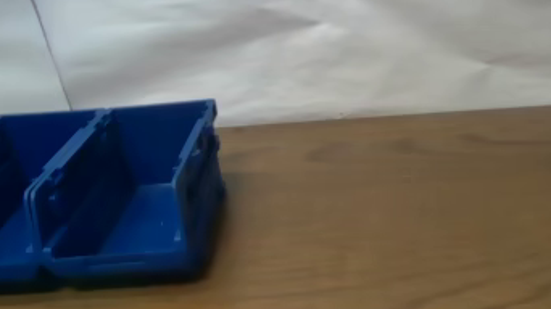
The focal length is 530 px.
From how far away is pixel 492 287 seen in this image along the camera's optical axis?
0.341m

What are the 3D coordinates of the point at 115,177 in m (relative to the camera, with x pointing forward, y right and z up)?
(0.481, -0.137, -0.021)

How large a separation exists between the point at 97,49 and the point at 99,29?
22 mm

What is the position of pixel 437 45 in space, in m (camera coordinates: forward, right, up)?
(0.572, 0.179, 0.120)

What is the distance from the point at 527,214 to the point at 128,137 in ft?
1.175

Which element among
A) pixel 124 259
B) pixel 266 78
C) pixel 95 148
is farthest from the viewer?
pixel 266 78

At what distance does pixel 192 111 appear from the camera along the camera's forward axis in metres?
0.488

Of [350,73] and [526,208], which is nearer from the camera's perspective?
[526,208]

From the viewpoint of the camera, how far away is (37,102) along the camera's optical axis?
64.1cm

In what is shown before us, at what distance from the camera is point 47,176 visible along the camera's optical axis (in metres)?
0.386

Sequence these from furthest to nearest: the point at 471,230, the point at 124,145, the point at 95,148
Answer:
the point at 124,145, the point at 95,148, the point at 471,230

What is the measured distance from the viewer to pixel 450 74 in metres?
0.587

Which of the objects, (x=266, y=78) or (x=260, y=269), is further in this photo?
(x=266, y=78)

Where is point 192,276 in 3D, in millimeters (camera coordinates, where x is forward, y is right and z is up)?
(398, -60, -91)

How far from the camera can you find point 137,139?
1.655 feet

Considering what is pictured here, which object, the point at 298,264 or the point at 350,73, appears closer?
the point at 298,264

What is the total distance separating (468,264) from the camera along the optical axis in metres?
0.366

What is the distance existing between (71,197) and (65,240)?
0.110ft

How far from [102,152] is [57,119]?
7.1 centimetres

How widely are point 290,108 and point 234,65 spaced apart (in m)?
0.080

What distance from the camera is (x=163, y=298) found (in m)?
0.379

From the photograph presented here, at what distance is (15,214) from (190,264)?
21.9 centimetres

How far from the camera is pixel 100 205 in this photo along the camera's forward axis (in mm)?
449
